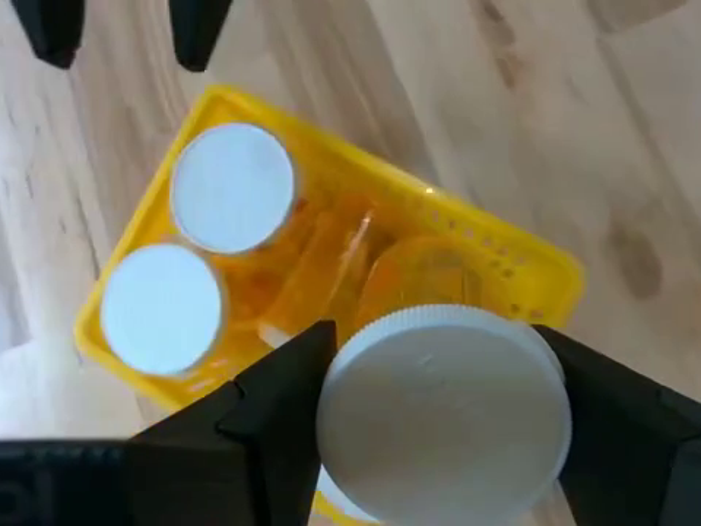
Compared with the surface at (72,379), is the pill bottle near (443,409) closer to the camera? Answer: yes
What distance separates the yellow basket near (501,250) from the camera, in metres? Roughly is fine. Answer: It's about 0.16 metres away.
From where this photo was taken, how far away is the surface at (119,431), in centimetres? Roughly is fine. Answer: I'd say 24 centimetres.
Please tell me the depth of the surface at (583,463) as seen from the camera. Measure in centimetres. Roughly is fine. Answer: 8 centimetres.
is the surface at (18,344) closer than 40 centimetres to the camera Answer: yes
